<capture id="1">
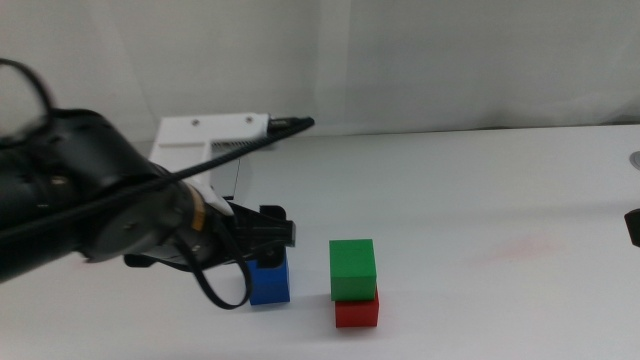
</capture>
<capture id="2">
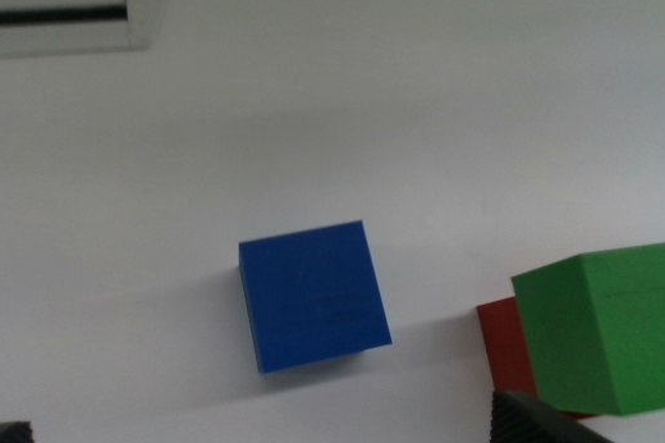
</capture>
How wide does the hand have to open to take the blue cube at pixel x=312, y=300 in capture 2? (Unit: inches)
1.9 inches
